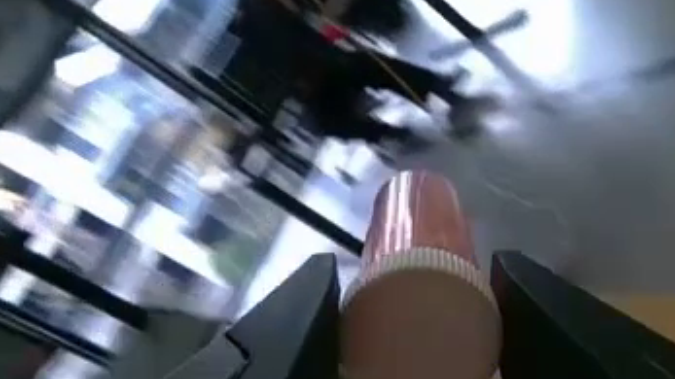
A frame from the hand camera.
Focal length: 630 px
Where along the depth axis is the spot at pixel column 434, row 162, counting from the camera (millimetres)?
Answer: It's about 3024 millimetres away.
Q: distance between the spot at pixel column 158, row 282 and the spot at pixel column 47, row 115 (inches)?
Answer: The distance is about 41.8 inches.
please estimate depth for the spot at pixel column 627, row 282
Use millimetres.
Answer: Close to 1695 millimetres.
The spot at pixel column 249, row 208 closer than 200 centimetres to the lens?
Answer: No
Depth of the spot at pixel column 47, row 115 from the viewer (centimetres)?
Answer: Somewhere near 332.4 centimetres.
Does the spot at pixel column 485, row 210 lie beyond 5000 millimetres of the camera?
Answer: No
